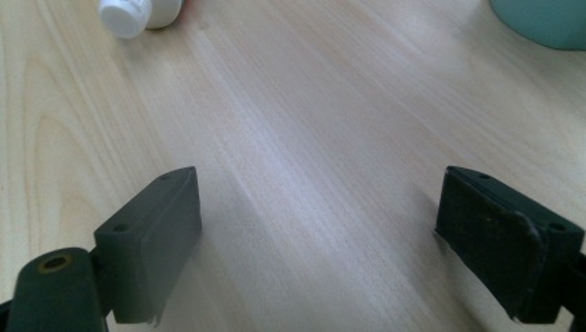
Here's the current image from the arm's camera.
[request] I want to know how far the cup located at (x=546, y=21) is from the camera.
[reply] Roughly 13.1cm.
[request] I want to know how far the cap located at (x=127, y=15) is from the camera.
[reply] Roughly 12.1cm.
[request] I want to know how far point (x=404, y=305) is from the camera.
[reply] Roughly 9.5cm.
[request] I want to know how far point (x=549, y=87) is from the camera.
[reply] Roughly 13.3cm.
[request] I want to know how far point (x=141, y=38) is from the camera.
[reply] Roughly 15.3cm.
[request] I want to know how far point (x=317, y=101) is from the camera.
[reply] Roughly 13.2cm.
